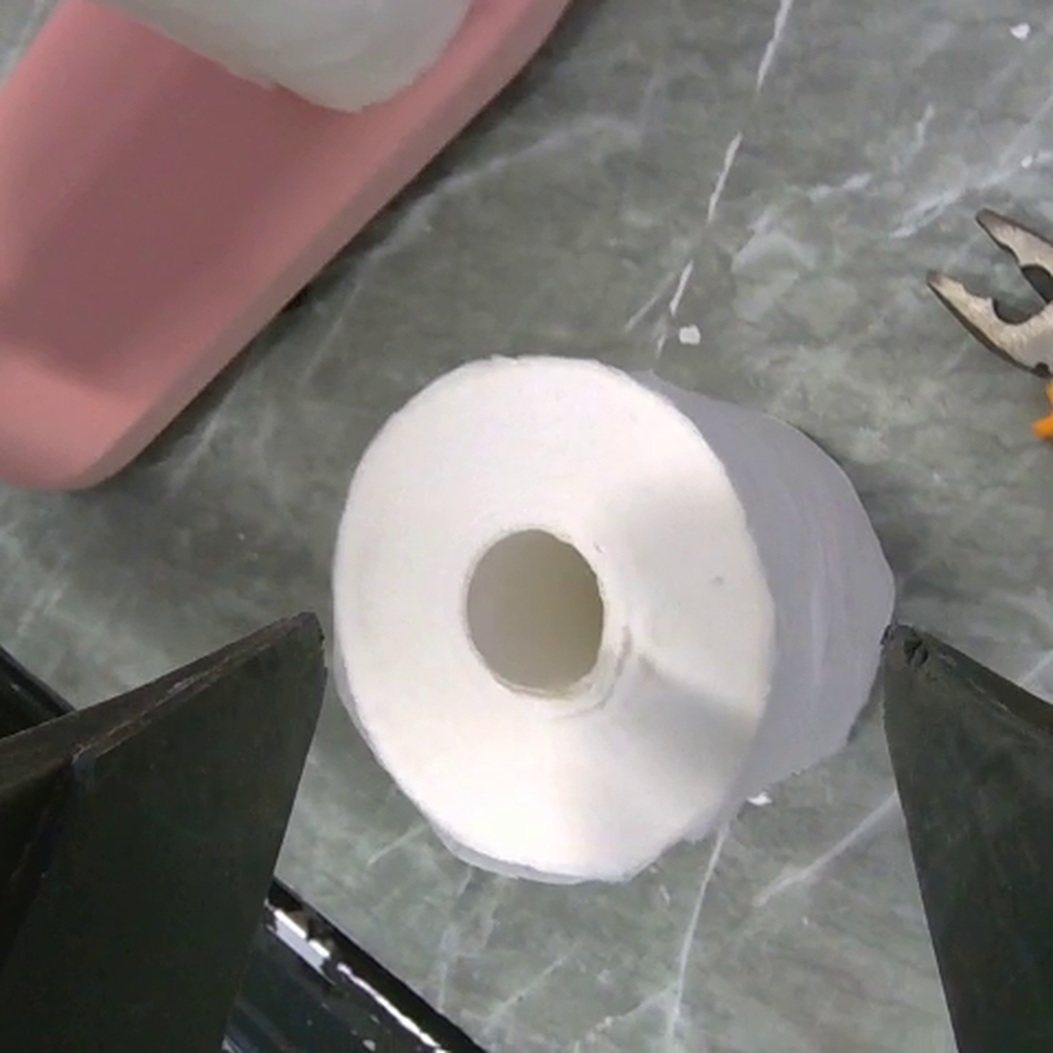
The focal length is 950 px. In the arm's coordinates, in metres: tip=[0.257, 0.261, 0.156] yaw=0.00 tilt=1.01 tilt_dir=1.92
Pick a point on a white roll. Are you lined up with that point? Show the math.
White roll: pixel (610, 575)
Spot straight below the gripper: (705, 627)
Error right in the picture ≈ -0.021 m
Error up in the picture ≈ 0.010 m
Picture right, in the arm's axes = (cos(yaw), sin(yaw)) = (cos(0.00), sin(0.00)) = (1.000, 0.000)
Picture up, in the arm's axes = (-sin(yaw), cos(yaw)) = (0.000, 1.000)
Move = error right · picture right + error up · picture up = -0.021 · (1.000, 0.000) + 0.010 · (0.000, 1.000) = (-0.021, 0.010) m
Goal = tip + move = (0.257, 0.261) + (-0.021, 0.010) = (0.236, 0.271) m
Length of the move = √((-0.021)² + 0.010²) = 0.023 m
Lined up (within 0.02 m)? 0.023 ≥ 0.02, so no
